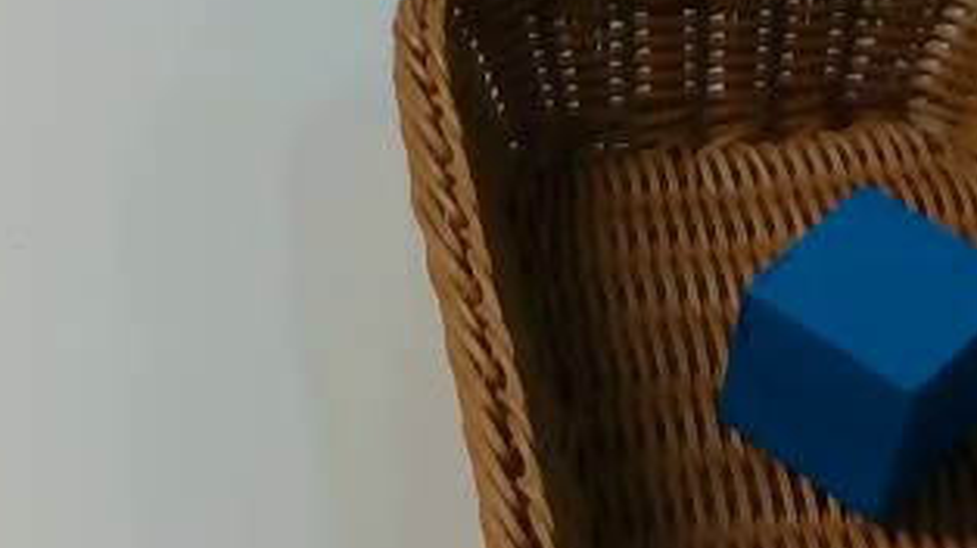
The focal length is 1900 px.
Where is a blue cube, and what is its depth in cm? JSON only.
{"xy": [869, 350], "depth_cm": 44.5}
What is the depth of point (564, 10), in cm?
54.6
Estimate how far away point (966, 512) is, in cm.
48.0
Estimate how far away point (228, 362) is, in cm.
53.0
